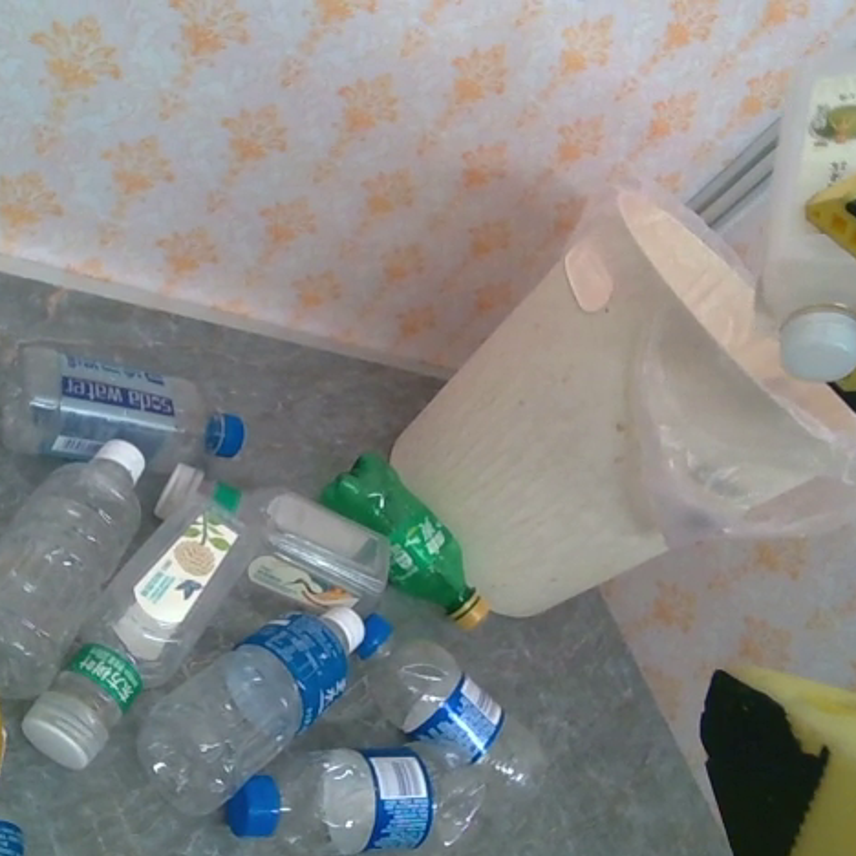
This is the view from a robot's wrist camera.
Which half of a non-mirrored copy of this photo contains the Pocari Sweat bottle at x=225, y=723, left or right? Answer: Left.
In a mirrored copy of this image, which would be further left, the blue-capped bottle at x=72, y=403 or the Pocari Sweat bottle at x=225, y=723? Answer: The Pocari Sweat bottle.
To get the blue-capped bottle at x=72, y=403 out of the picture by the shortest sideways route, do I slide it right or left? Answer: Left.
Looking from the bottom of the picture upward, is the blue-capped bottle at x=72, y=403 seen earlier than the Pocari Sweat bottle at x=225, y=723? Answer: No.
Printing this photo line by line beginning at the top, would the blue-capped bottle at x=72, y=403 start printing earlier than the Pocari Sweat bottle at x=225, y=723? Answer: Yes.
